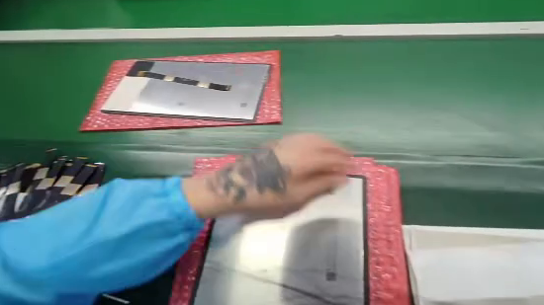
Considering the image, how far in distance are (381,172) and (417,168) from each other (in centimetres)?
5.6

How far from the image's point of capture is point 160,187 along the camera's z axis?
232mm

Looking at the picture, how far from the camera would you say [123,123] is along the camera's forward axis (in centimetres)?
44.2

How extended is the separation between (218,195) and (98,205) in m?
0.084

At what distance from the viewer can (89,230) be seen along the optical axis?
0.204 m

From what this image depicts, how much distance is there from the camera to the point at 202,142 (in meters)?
0.418

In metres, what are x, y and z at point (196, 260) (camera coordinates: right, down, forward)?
(-0.072, 0.134, 0.304)

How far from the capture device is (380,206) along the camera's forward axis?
1.023ft

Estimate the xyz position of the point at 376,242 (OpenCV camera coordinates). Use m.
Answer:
(0.095, 0.108, 0.296)

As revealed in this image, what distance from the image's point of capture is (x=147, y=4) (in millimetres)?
693

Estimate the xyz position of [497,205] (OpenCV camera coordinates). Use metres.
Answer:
(0.245, 0.075, 0.348)

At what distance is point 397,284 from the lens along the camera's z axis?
0.927ft

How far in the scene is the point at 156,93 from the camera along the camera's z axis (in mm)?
467

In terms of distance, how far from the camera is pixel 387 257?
0.292 meters
